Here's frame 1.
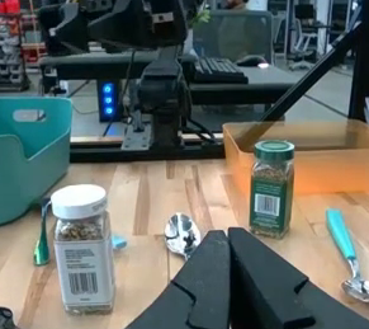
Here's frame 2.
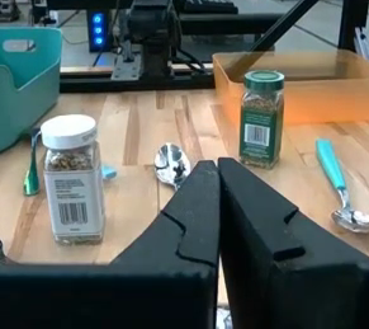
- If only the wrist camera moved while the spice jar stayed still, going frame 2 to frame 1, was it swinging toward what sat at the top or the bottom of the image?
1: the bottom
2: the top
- 2: the top
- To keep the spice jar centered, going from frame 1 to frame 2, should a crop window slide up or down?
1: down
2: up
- 2: up
